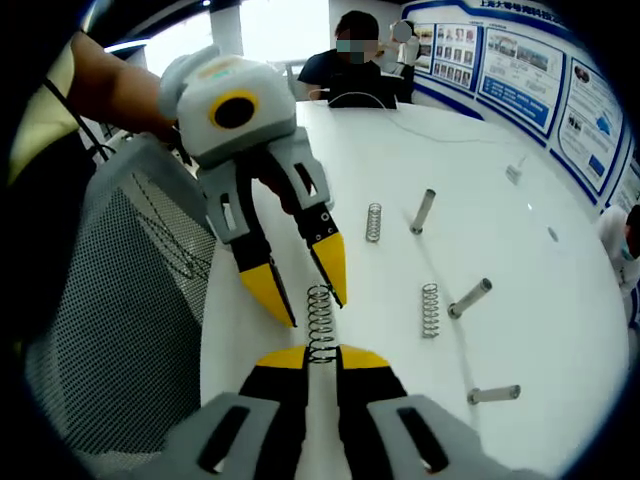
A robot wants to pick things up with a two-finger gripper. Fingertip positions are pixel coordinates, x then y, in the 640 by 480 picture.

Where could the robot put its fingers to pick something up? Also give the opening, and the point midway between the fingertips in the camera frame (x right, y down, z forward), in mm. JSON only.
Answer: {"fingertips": [[459, 326], [474, 277]], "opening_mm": 56, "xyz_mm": [129, 47, 151]}

